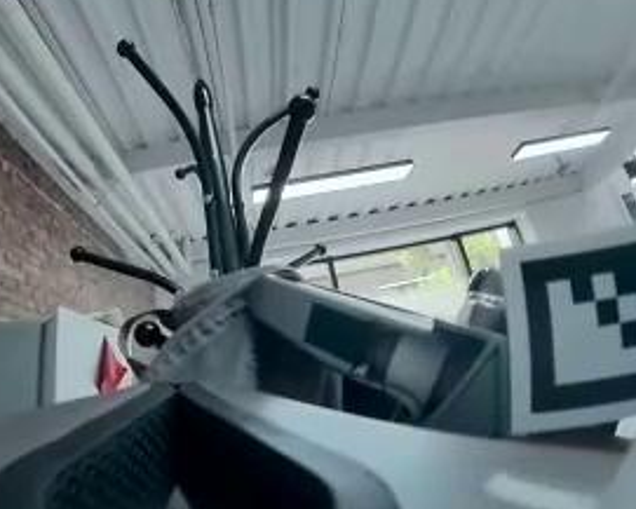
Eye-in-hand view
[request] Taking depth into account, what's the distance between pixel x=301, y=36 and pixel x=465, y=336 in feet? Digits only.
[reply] 6.3
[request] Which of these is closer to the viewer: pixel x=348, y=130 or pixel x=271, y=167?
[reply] pixel x=348, y=130
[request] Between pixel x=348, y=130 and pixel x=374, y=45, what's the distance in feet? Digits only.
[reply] 1.9
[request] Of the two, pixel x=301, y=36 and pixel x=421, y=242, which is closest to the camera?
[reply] pixel x=301, y=36
